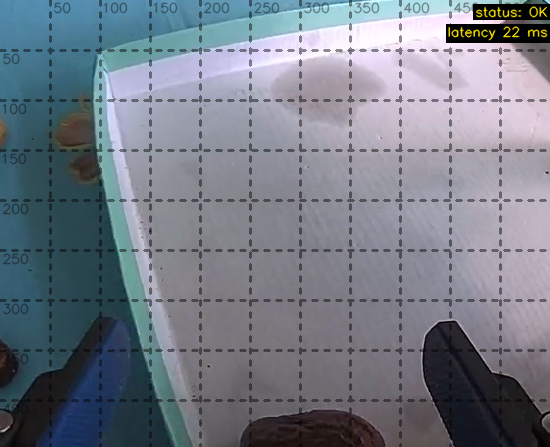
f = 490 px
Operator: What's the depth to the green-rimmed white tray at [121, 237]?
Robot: 6.3in.
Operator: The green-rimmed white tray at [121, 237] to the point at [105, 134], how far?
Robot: 1.9in.
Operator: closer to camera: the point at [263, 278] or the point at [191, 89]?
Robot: The point at [263, 278].
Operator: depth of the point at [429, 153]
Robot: 8.8in.
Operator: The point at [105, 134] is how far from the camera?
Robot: 7.2in.
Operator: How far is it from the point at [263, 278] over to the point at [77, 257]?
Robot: 3.0in.
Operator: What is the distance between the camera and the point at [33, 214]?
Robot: 7.8in.
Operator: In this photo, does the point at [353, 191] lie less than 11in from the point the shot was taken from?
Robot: Yes.
